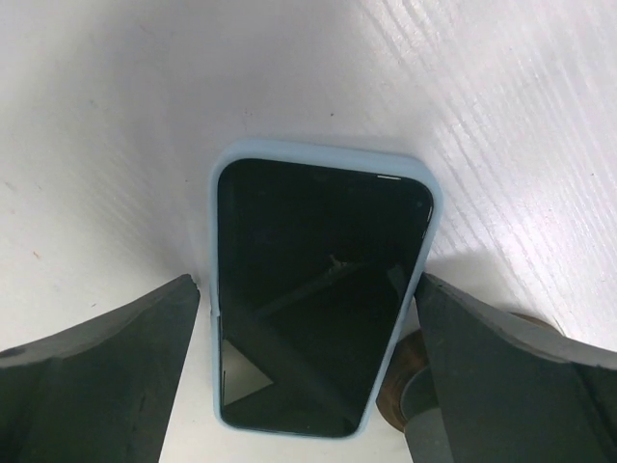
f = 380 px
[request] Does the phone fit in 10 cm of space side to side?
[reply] yes
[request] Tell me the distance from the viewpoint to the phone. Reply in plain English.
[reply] The camera is 13.0 cm from the phone.
